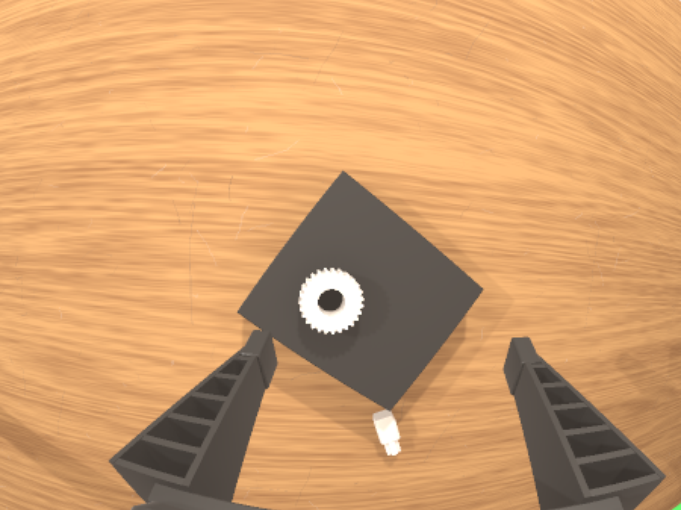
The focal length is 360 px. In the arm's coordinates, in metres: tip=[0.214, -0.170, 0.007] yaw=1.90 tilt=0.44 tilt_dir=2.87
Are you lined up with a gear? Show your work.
Gear: at (336, 315)
Where the gripper would land: (353, 302)
Gap right in the image ≈ -0.011 m
Gap up in the image ≈ -0.007 m
Image right, in the arm's axes = (cos(yaw), sin(yaw)) = (cos(1.90), sin(1.90)) = (-0.323, 0.946)
Image up, in the arm's axes = (-sin(yaw), cos(yaw)) = (-0.946, -0.323)
Move = gap right * image right + gap up * image up = -0.011 * (-0.323, 0.946) + (-0.007) * (-0.946, -0.323) = (0.010, -0.008) m
Target = tip + move = (0.214, -0.170) + (0.010, -0.008) = (0.224, -0.178) m
Length of the move = sqrt(0.010^2 + (-0.008)^2) = 0.013 m
Lined up (within 0.02 m)? 0.013 < 0.02, so yes
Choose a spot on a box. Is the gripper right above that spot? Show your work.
Box: at (389, 280)
Where the gripper would land: (353, 302)
Gap right in the image ≈ 0.025 m
Gap up in the image ≈ 0.012 m
Image right, in the arm's axes = (cos(yaw), sin(yaw)) = (cos(1.90), sin(1.90)) = (-0.323, 0.946)
Image up, in the arm's axes = (-sin(yaw), cos(yaw)) = (-0.946, -0.323)
Move = gap right * image right + gap up * image up = 0.025 * (-0.323, 0.946) + 0.012 * (-0.946, -0.323) = (-0.019, 0.020) m
Target = tip + move = (0.214, -0.170) + (-0.019, 0.020) = (0.195, -0.150) m
Length of the move = sqrt((-0.019)^2 + 0.020^2) = 0.028 m
Lined up (within 0.02 m)? 0.028 >= 0.02, so no
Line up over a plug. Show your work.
Plug: at (388, 432)
Where the gripper would land: (353, 302)
Gap right in the image ≈ 0.031 m
Gap up in the image ≈ -0.112 m
Image right, in the arm's axes = (cos(yaw), sin(yaw)) = (cos(1.90), sin(1.90)) = (-0.323, 0.946)
Image up, in the arm's axes = (-sin(yaw), cos(yaw)) = (-0.946, -0.323)
Move = gap right * image right + gap up * image up = 0.031 * (-0.323, 0.946) + (-0.112) * (-0.946, -0.323) = (0.096, 0.066) m
Target = tip + move = (0.214, -0.170) + (0.096, 0.066) = (0.310, -0.104) m
Length of the move = sqrt(0.096^2 + 0.066^2) = 0.116 m
Lined up already (within 0.02 m)? 0.116 >= 0.02, so no
